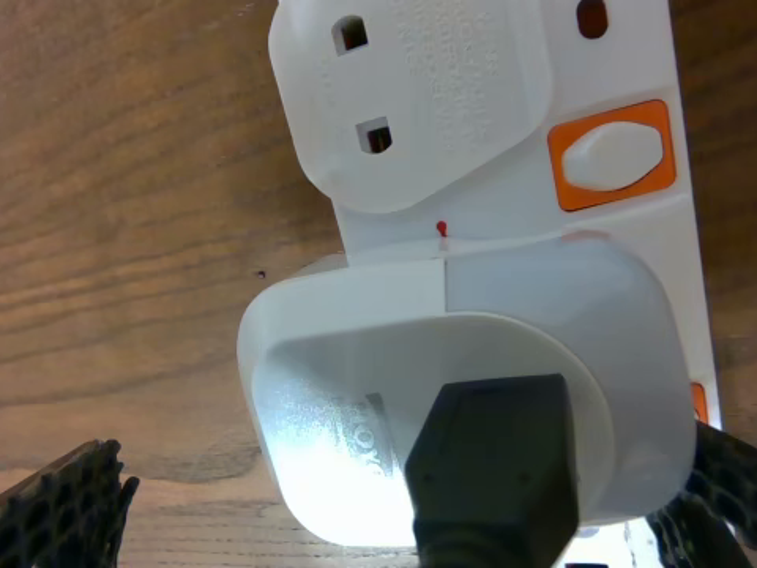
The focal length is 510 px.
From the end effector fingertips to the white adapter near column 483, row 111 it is seven centimetres.
